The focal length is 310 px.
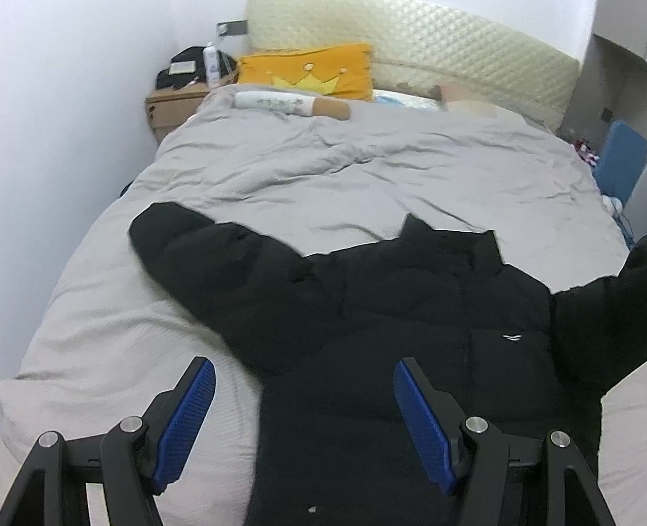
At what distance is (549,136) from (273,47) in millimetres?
1426

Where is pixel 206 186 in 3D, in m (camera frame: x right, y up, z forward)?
(-0.294, 0.199, 0.745)

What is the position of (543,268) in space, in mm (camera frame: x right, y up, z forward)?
(564, -5, 658)

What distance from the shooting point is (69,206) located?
90.4cm

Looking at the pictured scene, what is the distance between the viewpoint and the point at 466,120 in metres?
1.133

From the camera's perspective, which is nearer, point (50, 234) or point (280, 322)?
point (280, 322)

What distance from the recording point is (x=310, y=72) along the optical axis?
1261mm

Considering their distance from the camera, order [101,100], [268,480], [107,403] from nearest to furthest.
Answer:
1. [268,480]
2. [107,403]
3. [101,100]

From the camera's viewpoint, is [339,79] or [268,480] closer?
[268,480]

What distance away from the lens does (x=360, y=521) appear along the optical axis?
0.913 ft

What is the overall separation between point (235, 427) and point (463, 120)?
1322 millimetres

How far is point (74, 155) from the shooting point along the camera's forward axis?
0.879 meters

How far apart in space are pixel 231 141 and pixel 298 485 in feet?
3.060

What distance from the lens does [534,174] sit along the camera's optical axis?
973 millimetres

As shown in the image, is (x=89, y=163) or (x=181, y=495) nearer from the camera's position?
(x=181, y=495)

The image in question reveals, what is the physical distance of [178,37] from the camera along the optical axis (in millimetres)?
1351

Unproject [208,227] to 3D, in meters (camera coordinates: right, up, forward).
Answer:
(-0.193, 0.062, 0.505)

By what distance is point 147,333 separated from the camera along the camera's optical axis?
458 millimetres

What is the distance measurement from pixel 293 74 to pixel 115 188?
97.4cm

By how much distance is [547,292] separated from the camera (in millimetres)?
517

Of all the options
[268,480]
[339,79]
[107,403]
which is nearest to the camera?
[268,480]

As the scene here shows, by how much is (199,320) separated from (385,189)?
572mm

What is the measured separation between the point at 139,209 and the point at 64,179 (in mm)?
562
